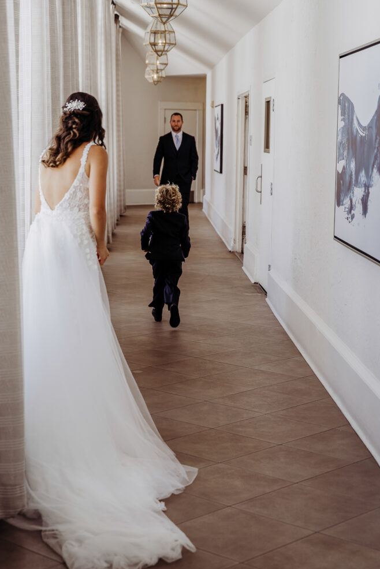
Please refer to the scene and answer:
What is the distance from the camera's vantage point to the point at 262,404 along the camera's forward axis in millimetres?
4319

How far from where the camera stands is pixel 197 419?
4.04 meters

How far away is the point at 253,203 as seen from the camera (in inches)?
343

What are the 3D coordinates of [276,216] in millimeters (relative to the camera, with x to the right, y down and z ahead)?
(886, -698, 6993)

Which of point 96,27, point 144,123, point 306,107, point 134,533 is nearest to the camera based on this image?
point 134,533

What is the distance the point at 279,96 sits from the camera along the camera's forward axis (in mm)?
6840

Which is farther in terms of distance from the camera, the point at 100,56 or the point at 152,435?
the point at 100,56

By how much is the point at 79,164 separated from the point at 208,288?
4.61 metres

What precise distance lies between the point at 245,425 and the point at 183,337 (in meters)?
1.94

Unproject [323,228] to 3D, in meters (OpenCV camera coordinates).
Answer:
(0.97, -0.41, 5.00)

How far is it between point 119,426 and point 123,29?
1345cm

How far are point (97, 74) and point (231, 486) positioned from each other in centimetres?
628

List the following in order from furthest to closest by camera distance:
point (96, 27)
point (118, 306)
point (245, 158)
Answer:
point (245, 158)
point (96, 27)
point (118, 306)

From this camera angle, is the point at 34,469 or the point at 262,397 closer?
the point at 34,469

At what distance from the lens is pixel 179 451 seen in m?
3.61

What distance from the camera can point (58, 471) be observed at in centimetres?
306

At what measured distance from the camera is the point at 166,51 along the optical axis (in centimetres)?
790

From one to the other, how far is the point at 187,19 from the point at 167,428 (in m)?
7.87

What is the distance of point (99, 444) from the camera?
10.5 ft

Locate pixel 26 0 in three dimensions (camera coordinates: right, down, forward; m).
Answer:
(-0.97, -1.68, 4.07)

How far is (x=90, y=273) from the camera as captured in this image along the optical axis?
11.2 ft

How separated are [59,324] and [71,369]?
224mm
